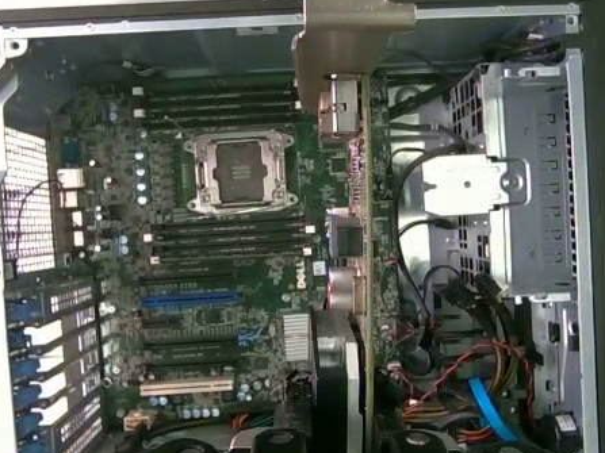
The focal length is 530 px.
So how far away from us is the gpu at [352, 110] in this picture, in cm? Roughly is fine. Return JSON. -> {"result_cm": 13}
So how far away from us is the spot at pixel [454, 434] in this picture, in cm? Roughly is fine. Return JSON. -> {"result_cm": 40}
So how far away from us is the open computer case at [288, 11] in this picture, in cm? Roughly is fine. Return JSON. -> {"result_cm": 36}
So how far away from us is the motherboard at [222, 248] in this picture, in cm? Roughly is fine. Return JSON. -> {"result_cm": 51}
